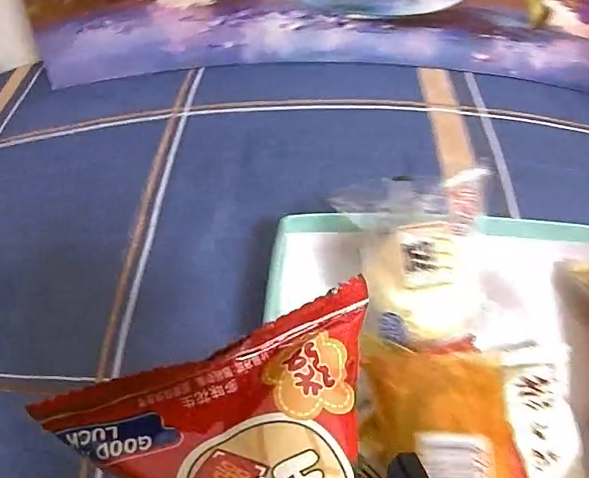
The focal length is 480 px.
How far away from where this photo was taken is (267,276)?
0.268m

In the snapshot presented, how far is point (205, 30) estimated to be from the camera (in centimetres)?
38.6

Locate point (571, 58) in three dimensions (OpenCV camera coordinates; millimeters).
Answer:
(249, -178, 361)

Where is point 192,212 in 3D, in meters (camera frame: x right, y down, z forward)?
(-0.065, -0.018, 0.302)

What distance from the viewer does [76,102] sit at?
404mm

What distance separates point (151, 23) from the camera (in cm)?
38.1

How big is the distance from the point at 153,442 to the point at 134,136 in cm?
32.1

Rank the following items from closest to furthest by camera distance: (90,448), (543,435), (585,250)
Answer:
(90,448)
(543,435)
(585,250)

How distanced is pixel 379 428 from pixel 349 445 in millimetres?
99

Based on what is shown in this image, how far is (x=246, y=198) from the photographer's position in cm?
30.6

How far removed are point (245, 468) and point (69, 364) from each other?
0.672 feet

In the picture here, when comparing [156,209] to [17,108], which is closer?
[156,209]

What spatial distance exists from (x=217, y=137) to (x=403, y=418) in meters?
0.250

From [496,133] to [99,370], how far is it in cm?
32.0

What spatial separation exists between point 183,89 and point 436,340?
0.303 m

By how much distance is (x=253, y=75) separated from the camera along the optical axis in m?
0.396

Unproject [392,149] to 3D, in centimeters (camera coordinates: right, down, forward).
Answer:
(6.8, -6.5, 32.8)

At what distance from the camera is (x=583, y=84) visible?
0.376 meters

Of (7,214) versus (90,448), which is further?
(7,214)

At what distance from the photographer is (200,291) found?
0.870 feet

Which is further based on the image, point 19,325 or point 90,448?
point 19,325

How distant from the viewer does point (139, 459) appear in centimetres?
7.7

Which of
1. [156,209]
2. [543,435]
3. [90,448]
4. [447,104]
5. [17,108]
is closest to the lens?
[90,448]
